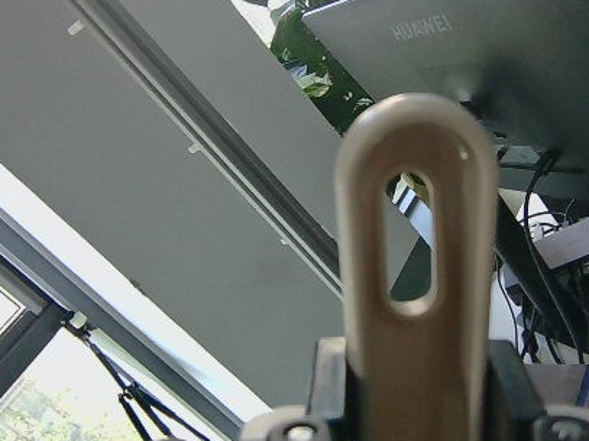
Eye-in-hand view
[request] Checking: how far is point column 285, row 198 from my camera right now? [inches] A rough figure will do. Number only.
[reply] 28
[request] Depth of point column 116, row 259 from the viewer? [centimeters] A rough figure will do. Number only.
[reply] 179
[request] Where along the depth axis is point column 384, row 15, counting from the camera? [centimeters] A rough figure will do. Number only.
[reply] 71
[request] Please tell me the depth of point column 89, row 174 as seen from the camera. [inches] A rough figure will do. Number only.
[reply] 70
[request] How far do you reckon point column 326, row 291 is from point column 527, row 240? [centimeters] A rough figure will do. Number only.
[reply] 143
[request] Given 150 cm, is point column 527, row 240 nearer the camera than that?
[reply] Yes
